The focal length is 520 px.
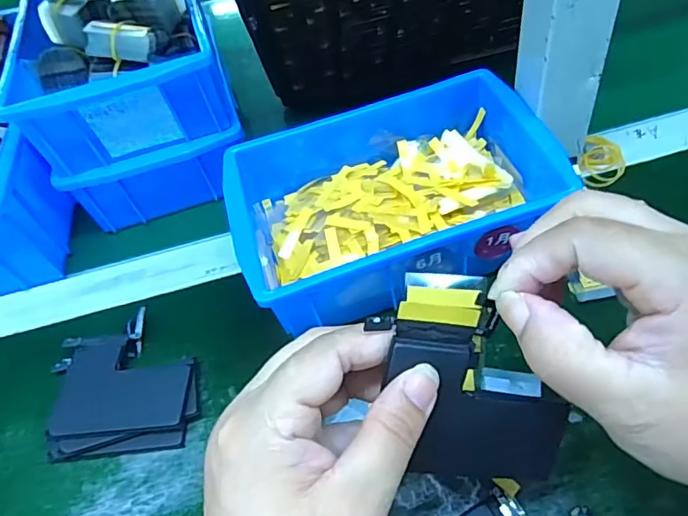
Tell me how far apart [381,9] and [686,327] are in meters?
0.305

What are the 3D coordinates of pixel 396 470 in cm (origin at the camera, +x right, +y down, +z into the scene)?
(1.8, 6.8, 17.1)

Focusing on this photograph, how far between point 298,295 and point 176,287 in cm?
12.4

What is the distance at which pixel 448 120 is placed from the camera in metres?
0.386

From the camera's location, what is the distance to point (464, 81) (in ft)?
1.203

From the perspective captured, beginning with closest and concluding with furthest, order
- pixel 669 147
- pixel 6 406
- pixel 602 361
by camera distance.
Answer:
1. pixel 602 361
2. pixel 6 406
3. pixel 669 147

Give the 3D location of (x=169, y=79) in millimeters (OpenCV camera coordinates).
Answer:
(-111, -115, 344)

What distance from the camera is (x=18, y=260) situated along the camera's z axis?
1.248ft

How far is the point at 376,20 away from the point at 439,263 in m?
0.199

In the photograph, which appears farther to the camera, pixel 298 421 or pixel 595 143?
pixel 595 143

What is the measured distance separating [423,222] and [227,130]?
0.157 m

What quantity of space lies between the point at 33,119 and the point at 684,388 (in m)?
0.370

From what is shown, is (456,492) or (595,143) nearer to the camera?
(456,492)

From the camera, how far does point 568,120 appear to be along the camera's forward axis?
331mm

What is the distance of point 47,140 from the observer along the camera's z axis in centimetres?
35.3

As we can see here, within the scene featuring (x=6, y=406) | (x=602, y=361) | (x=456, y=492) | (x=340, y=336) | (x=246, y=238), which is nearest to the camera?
(x=602, y=361)

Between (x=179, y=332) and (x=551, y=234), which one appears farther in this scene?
(x=179, y=332)

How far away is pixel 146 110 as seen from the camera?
356mm

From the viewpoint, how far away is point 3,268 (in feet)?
1.252

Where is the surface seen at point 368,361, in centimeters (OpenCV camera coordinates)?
(1.0, 3.7, 19.0)

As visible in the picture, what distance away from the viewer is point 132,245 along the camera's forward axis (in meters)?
0.447

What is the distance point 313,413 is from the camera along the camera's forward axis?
17.9 centimetres
